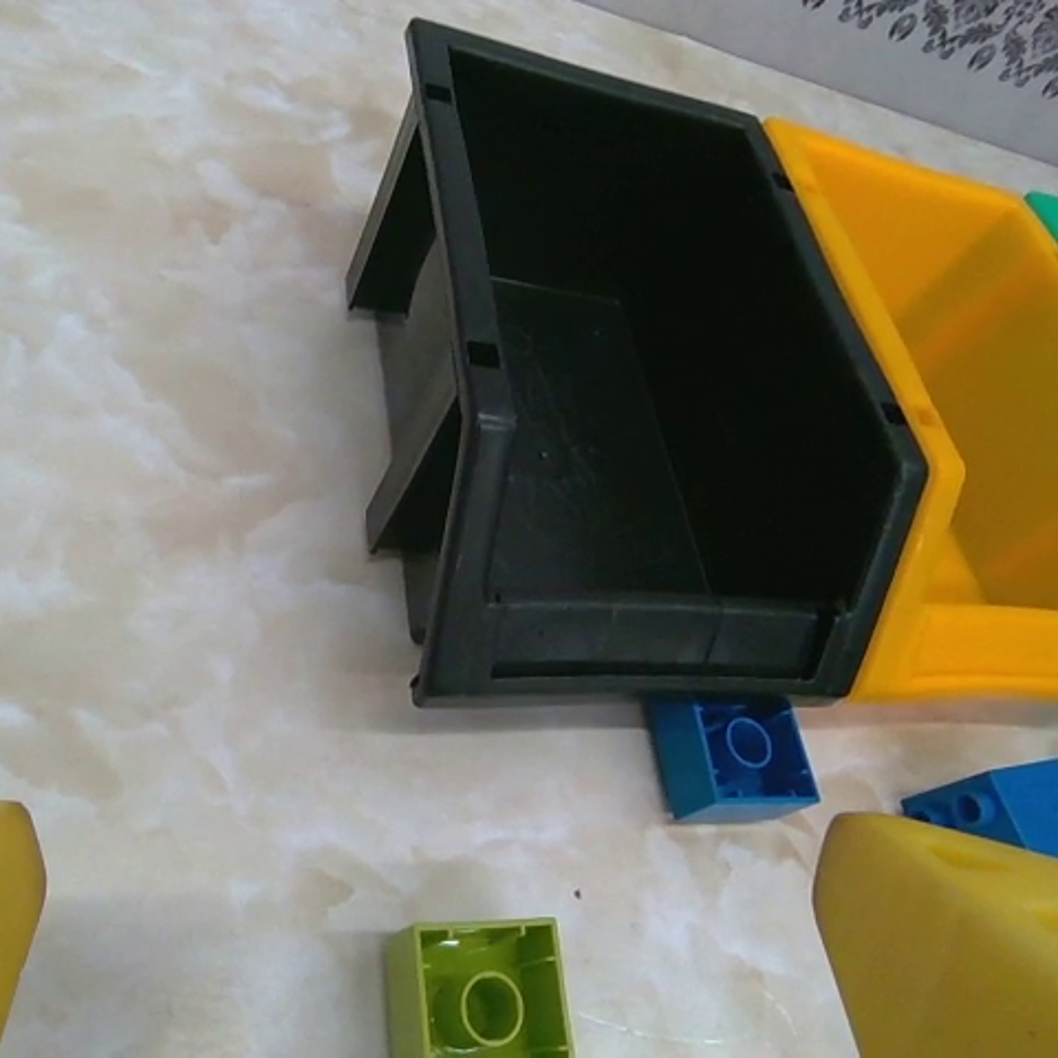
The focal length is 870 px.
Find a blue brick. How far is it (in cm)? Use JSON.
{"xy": [732, 761], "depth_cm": 22.0}
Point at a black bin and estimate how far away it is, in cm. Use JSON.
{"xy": [649, 490], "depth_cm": 28.4}
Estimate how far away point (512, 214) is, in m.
0.289
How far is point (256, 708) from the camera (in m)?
0.207
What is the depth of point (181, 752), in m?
0.196
